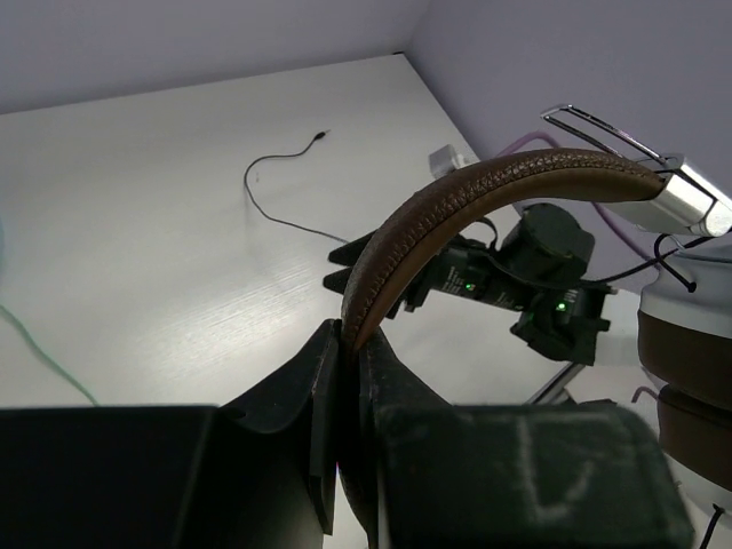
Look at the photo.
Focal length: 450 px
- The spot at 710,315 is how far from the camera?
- 14.0 cm.
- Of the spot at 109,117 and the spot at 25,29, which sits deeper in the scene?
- The spot at 109,117.
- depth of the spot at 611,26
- 65.8 cm.
